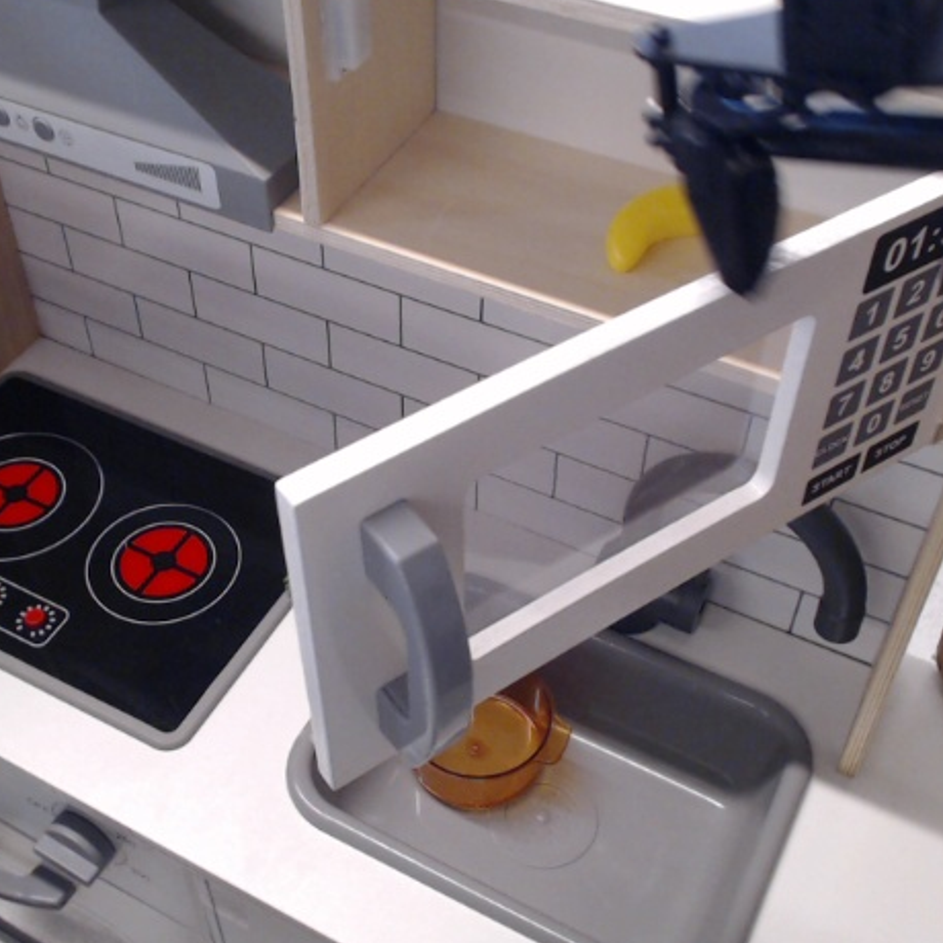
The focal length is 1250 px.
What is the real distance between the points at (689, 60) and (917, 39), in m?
0.052
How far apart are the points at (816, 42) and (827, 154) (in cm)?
3.4
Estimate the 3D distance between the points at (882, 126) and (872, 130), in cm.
0.3
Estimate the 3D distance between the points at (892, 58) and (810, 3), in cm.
2.1
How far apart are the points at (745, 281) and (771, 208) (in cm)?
2.2
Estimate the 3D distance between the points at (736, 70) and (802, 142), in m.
0.025
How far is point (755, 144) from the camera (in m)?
0.301
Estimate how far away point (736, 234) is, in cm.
31.3
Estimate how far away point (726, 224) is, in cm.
31.2
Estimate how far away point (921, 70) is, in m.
0.261
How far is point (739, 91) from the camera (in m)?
0.299
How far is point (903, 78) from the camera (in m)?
0.262
